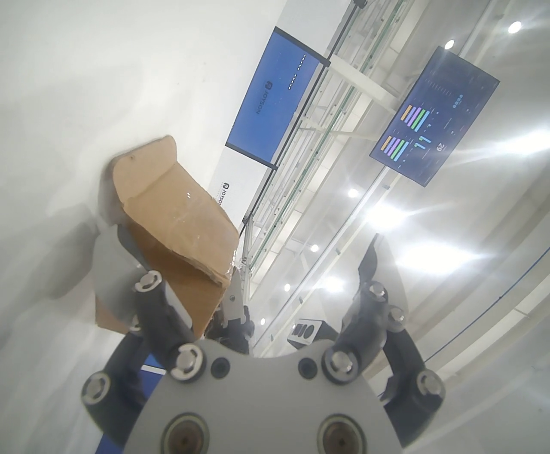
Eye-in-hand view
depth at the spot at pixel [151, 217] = 12 centimeters.
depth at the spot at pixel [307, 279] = 509 centimeters.
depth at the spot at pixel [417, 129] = 271 centimeters.
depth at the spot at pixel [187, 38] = 10 centimeters.
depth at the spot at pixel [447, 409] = 363 centimeters.
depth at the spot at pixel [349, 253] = 462 centimeters.
